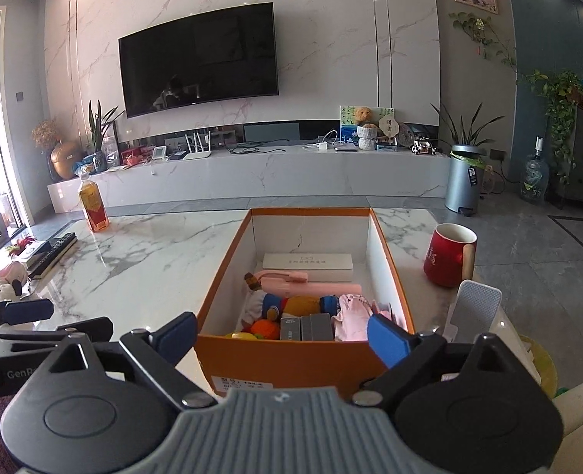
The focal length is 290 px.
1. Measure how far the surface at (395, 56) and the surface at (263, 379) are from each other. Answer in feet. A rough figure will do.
Around 7 feet.
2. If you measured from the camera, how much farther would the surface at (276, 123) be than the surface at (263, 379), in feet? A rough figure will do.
Around 6 feet deeper.
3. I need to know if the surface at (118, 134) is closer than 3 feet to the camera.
no
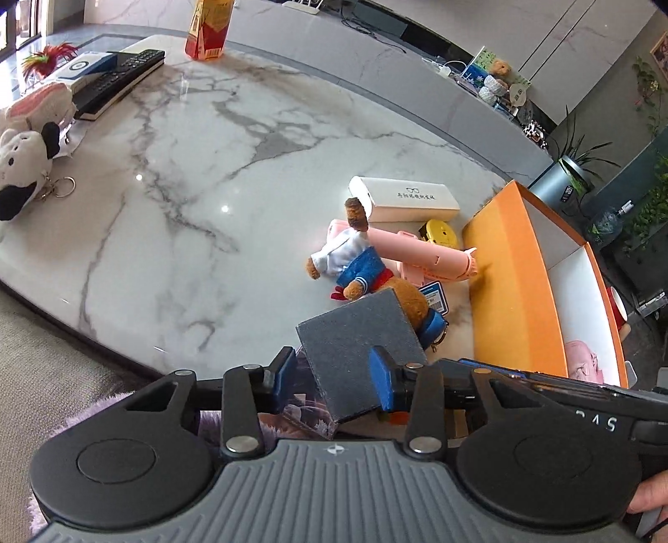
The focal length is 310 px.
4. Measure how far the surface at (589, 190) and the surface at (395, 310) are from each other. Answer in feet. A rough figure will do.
Around 9 feet.
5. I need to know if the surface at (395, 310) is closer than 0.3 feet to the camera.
no
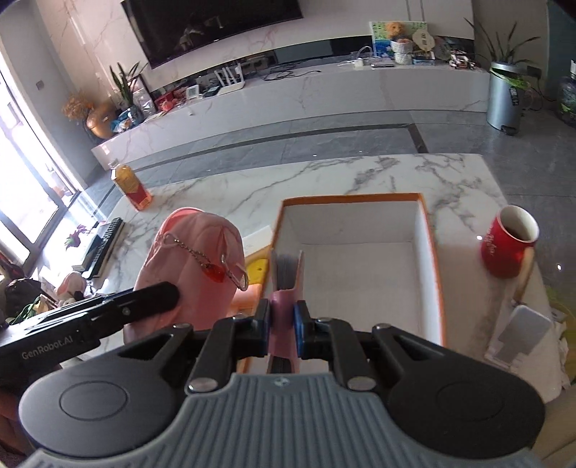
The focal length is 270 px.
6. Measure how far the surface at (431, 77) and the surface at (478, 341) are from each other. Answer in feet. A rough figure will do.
Around 5 feet.
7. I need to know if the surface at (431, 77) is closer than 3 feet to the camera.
no
